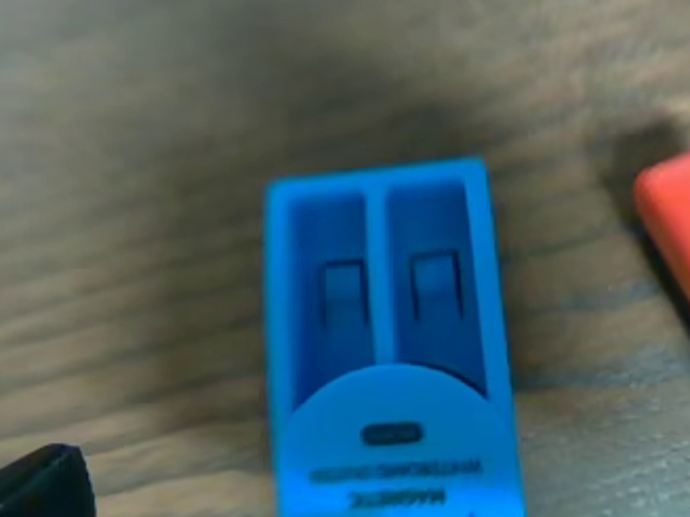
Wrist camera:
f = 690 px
* **estimated depth of the point at (x=520, y=7):** 17.7 centimetres
* **estimated depth of the point at (x=449, y=26):** 18.1 centimetres
* **estimated depth of the point at (x=30, y=240):** 19.7 centimetres
